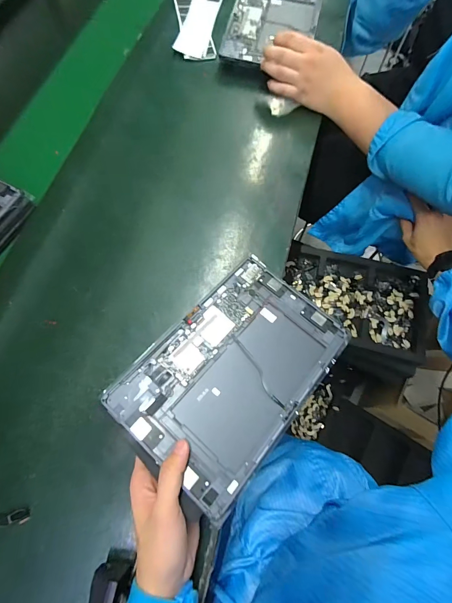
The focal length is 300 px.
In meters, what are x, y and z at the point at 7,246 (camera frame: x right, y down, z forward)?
(-0.318, -0.080, 0.438)

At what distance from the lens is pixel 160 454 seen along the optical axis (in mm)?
309

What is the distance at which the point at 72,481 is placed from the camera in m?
0.351

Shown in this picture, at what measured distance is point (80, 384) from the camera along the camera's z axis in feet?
1.253

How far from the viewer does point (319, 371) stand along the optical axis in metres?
0.358

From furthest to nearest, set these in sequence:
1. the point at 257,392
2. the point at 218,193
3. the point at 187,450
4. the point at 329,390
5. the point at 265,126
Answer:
the point at 329,390, the point at 265,126, the point at 218,193, the point at 257,392, the point at 187,450

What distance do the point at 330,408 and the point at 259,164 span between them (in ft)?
2.438

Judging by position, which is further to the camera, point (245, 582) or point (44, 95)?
point (44, 95)

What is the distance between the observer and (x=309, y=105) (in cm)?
53.2

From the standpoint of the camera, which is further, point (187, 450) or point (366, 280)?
point (366, 280)

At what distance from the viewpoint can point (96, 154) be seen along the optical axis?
487 mm

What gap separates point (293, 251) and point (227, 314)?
44.4 cm

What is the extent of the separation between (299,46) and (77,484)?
2.301 feet

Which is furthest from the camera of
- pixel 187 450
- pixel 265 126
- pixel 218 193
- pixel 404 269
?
pixel 404 269

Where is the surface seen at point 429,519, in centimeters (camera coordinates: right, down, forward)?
(14.9, 15.9, 22.5)

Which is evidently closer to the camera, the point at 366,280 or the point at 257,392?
the point at 257,392

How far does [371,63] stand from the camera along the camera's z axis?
1352mm

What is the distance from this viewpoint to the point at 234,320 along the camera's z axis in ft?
1.244

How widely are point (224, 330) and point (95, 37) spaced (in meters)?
0.648

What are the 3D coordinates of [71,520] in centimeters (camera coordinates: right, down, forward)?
(-17.0, 24.1, 33.9)

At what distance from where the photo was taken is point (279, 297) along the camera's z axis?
40.0 cm

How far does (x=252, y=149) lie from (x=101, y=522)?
58.2 cm

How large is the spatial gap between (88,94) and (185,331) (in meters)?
0.553
